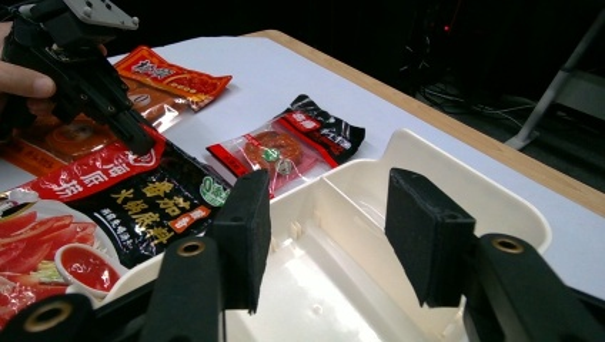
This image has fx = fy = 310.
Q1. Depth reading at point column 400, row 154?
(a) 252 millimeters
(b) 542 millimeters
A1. (a) 252 millimeters

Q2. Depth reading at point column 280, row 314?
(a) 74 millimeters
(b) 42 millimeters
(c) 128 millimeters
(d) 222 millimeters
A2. (d) 222 millimeters

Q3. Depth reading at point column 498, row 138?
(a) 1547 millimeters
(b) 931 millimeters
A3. (a) 1547 millimeters

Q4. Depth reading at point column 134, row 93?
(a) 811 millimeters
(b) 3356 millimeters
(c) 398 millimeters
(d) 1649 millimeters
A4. (c) 398 millimeters

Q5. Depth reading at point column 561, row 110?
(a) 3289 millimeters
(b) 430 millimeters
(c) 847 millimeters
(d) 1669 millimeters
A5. (d) 1669 millimeters

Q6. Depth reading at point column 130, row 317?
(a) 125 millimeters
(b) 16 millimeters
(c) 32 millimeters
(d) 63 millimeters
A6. (d) 63 millimeters

